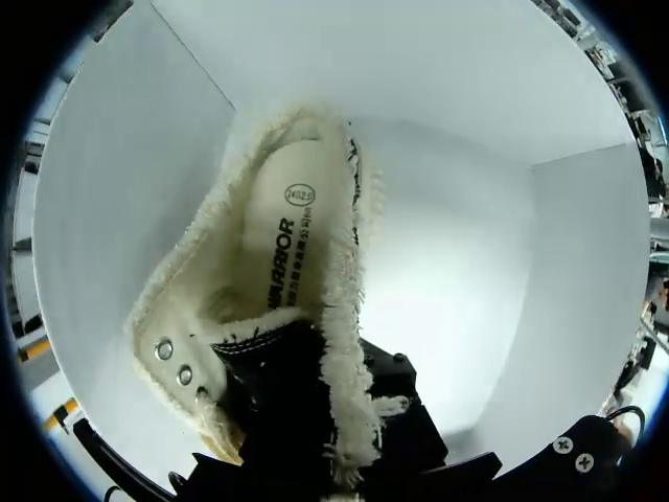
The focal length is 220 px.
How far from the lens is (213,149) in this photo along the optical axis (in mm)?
129

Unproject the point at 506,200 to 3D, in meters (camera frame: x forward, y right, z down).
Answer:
(0.159, 0.155, -0.053)

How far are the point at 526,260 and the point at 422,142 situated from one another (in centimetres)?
15.9

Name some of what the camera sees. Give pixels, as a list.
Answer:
- fleece-edged insole (282, 235)

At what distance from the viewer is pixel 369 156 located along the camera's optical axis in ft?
0.48

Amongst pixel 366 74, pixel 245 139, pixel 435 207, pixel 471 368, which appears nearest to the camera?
pixel 366 74

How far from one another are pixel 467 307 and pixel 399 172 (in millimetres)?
126

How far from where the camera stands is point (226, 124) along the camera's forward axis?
0.13 meters

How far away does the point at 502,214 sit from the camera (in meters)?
0.16

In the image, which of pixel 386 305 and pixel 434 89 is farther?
pixel 386 305

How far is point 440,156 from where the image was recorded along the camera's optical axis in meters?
0.15

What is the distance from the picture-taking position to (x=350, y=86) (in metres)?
0.11

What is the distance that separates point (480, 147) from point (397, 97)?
0.305 ft

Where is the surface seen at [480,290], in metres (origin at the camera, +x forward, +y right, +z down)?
(0.165, 0.123, 0.029)

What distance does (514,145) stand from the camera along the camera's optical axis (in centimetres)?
13.2

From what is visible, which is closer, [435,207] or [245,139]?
[245,139]

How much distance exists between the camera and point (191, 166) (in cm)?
11.5

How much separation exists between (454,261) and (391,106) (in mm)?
128
